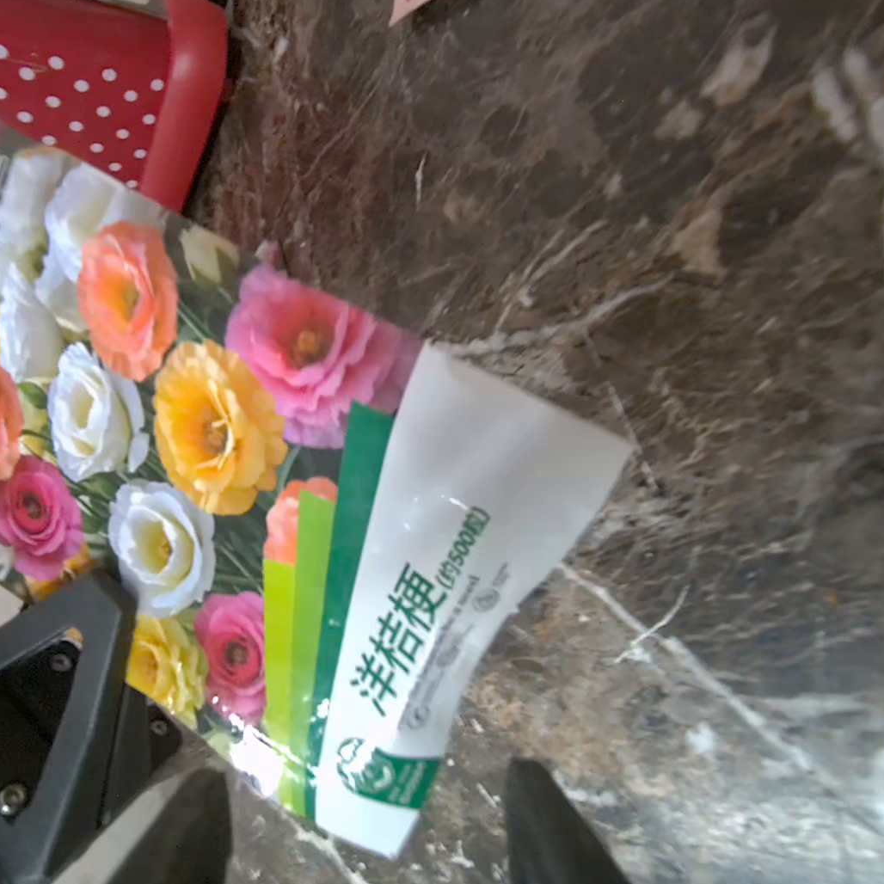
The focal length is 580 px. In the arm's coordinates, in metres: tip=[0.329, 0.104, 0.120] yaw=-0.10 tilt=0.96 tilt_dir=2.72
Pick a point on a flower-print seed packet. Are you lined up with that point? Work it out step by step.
Flower-print seed packet: at (213, 420)
Spot straight below the gripper: (692, 613)
Error right in the image: about -0.052 m
Error up in the image: about 0.053 m
Image right, in the arm's axes = (cos(yaw), sin(yaw)) = (cos(-0.10), sin(-0.10)) = (0.995, -0.100)
Image up, in the arm's axes = (-sin(yaw), cos(yaw)) = (0.100, 0.995)
Move = error right * image right + error up * image up = -0.052 * (0.995, -0.100) + 0.053 * (0.100, 0.995) = (-0.046, 0.058) m
Goal = tip + move = (0.329, 0.104) + (-0.046, 0.058) = (0.283, 0.162) m
Distance to move = sqrt((-0.046)^2 + 0.058^2) = 0.074 m
Lined up (within 0.02 m)? 0.074 >= 0.02, so no
